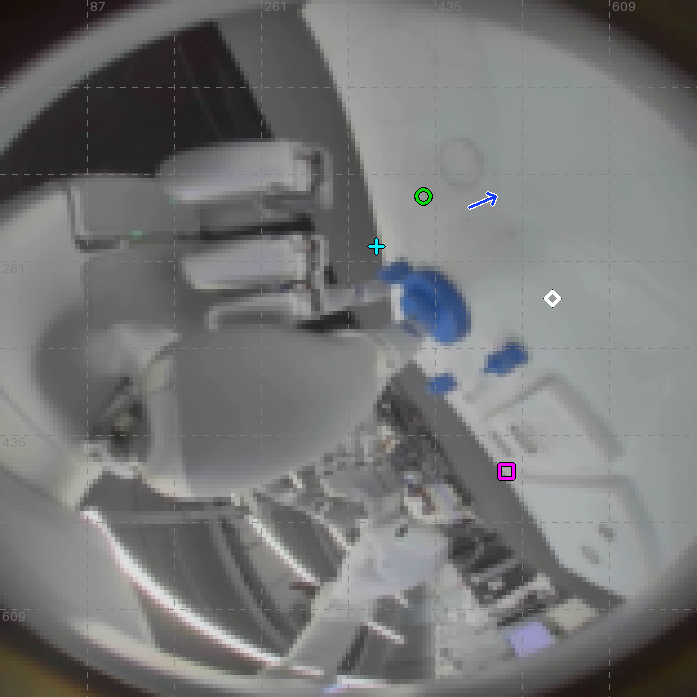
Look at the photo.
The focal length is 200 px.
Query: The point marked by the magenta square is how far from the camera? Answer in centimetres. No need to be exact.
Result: approx. 16cm
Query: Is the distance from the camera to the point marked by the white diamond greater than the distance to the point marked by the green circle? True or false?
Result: false
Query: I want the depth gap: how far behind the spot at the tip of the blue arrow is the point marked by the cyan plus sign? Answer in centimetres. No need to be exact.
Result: approx. 14cm
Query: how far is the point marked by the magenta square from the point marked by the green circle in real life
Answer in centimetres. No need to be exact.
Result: approx. 26cm
